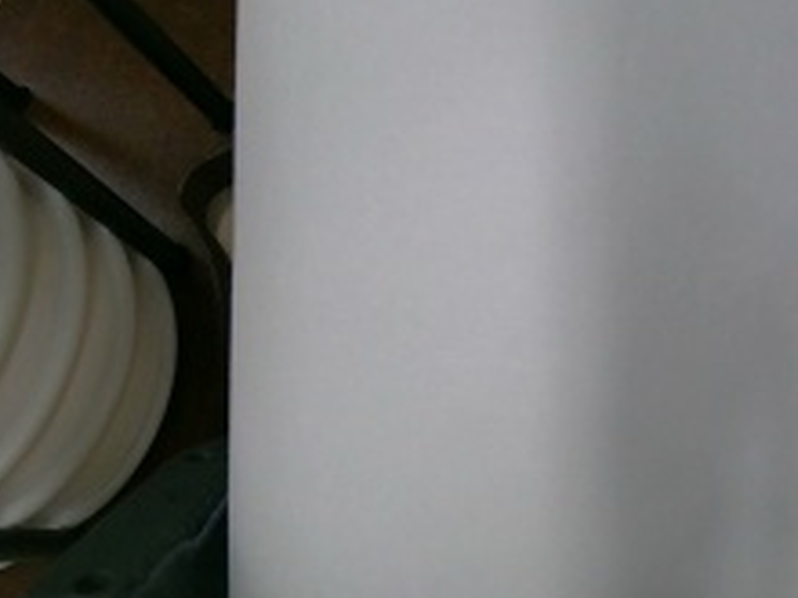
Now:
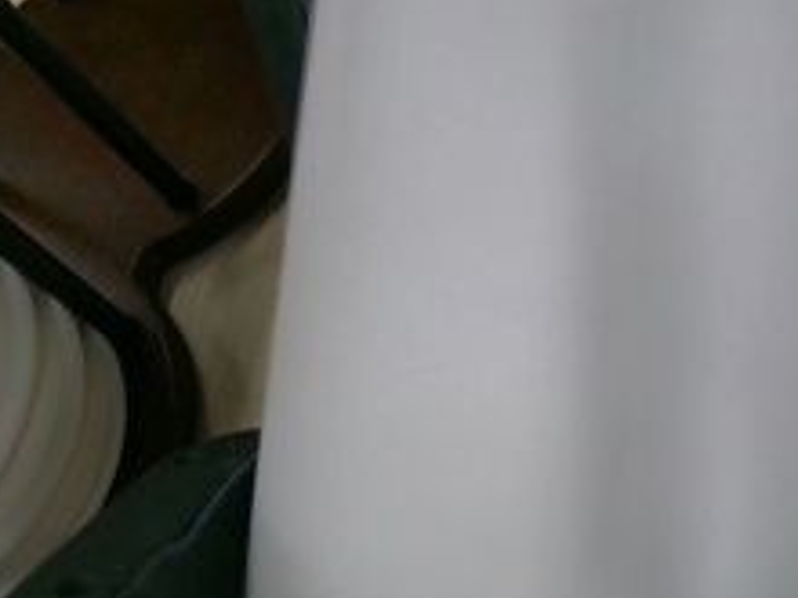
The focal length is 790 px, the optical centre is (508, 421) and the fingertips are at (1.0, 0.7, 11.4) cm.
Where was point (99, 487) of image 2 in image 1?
[150, 421]
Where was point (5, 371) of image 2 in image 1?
[56, 300]
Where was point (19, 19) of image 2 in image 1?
out of view
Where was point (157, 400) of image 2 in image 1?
[206, 333]
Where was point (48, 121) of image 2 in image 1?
[91, 39]
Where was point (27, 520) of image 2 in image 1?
[82, 451]
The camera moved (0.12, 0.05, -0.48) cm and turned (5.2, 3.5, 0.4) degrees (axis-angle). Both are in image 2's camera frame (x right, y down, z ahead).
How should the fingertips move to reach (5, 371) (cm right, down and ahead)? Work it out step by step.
Same point in image 1: (56, 300)
Lens distortion: small
With the camera's turn undone = (56, 300) rotated by (-5.2, -3.5, -0.4) degrees = (-6, 373)
Disparity in x = -6 - 5 = -11 px
Pixels from centre = -6 - 508 = -514 px
Depth = (focal length * move right - pixels from centre * move ahead) / disparity = (790 * 0.12 - (-514) * (-0.48)) / (-11) = (94.8 - 246.72) / (-11) = -151.92 / (-11) = 13.8 cm
Right of the camera = (x - centre x) * depth / focal length = (5 - 508) * 13.8 / 790 = -8.8 cm
Down from the camera = (y - centre y) * depth / focal length = (371 - 421) * 13.8 / 790 = -0.9 cm
Offset = (right, down, depth) - fingertips = (-8.8, -0.9, 13.8) - (1.0, 0.7, 11.4) = (-9.8, -1.6, 2.4) cm
Between the fingers? no
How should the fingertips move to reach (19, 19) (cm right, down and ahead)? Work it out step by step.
Same point in image 1: out of view, so can't triangulate
Depth by eye ~ 14.3 cm
Right of the camera ~ -9.0 cm
Down from the camera ~ -7.4 cm
Offset = (right, down, depth) - fingertips = (-9.0, -7.4, 14.3) - (1.0, 0.7, 11.4) = (-10.0, -8.1, 2.9) cm
Between the fingers? no
